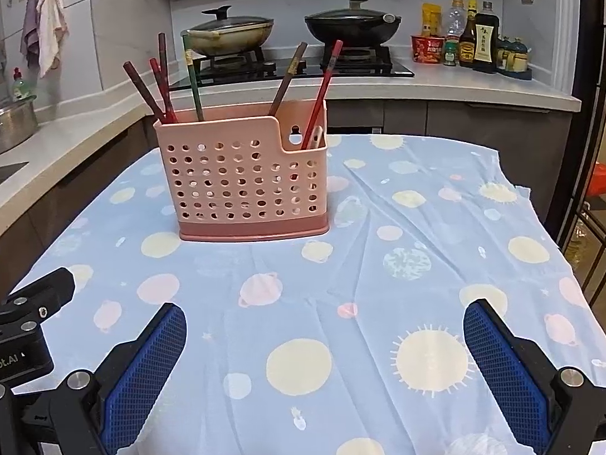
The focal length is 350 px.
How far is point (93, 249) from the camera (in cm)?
37.9
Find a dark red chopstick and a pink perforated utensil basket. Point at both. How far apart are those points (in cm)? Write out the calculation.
Dark red chopstick: pixel (337, 48), depth: about 36.5 cm
Pink perforated utensil basket: pixel (238, 179), depth: about 36.0 cm
Difference across the image: about 18.6 cm
Depth difference = 36.5 - 36.0 = 0.5 cm
Straight-line distance = sqrt(difference across the image^2 + depth difference^2) = sqrt(18.6^2 + 0.5^2) = 18.6 cm
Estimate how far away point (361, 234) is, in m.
0.402
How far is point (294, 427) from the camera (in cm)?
21.0
